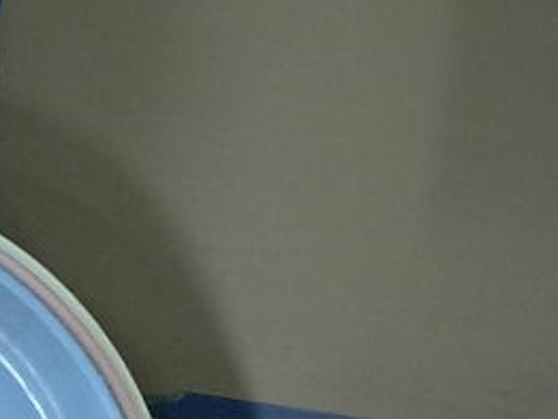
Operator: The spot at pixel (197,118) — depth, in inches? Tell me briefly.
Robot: 11.2 in from the camera.
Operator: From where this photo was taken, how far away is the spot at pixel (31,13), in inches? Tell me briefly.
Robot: Depth: 11.0 in.
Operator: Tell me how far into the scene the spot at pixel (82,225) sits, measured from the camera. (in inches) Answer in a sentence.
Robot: The spot at pixel (82,225) sits about 11.5 in away.
